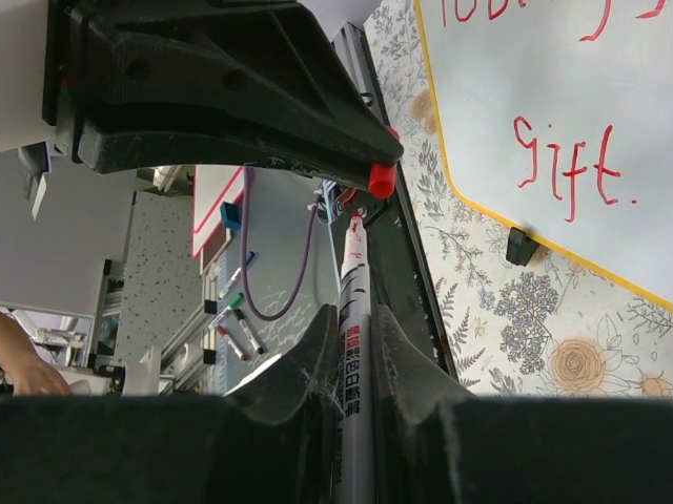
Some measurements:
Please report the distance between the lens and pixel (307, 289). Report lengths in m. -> 0.665 m.
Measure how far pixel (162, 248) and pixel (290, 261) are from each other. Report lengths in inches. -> 79.6 in.
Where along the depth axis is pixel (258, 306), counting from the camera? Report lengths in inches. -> 30.5 in.
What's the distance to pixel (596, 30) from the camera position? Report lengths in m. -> 0.228 m.
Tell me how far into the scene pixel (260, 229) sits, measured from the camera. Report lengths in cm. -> 85.3 cm.
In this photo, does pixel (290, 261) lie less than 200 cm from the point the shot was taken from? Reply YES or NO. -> YES.
